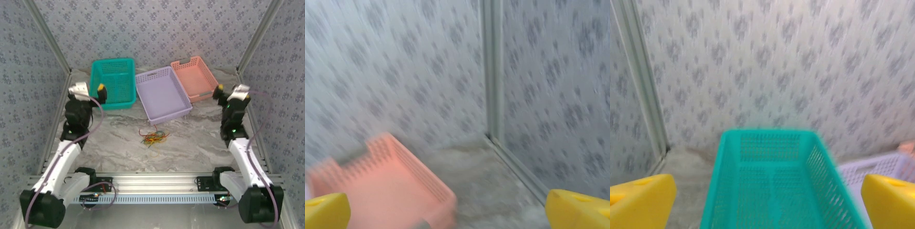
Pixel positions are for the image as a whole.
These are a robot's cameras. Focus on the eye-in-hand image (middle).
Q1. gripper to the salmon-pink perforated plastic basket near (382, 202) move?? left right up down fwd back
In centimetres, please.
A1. 13.9 cm to the left, 27.6 cm down, 26.3 cm forward

